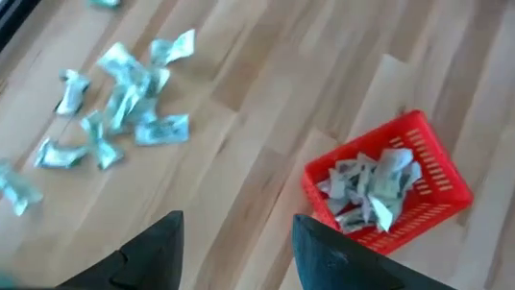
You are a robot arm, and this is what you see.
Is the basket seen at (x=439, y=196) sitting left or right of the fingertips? right
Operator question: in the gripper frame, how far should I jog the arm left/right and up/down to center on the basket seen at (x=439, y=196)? Right by 24.5 centimetres, then down by 8.7 centimetres
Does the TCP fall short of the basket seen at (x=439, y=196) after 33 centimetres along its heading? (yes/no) No
